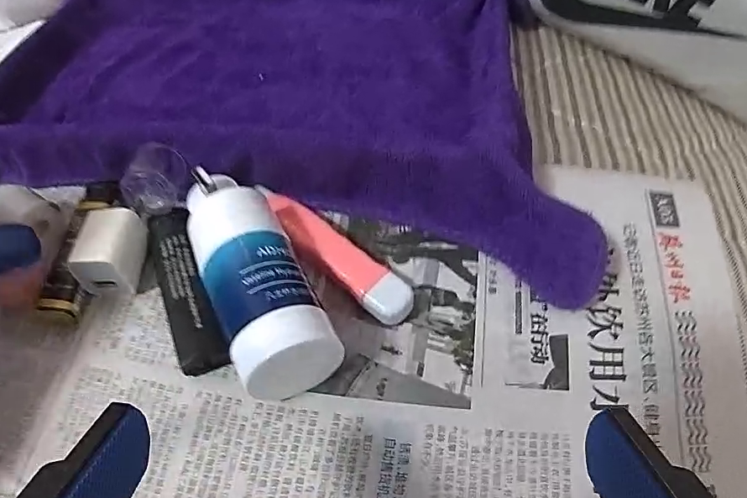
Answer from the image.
Is the 8 cm opening of the gripper wide enough for the bottle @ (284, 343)? Reply YES or NO. YES
To get to the purple towel @ (355, 85), which way along the depth axis does the bottle move, closer to the camera or farther from it? farther
Up or down in the image: which way must the purple towel @ (355, 85) move to reach the pink pen-like tube? down
quick one: in the image, would the bottle go down or up to get to the purple towel @ (355, 85)? up
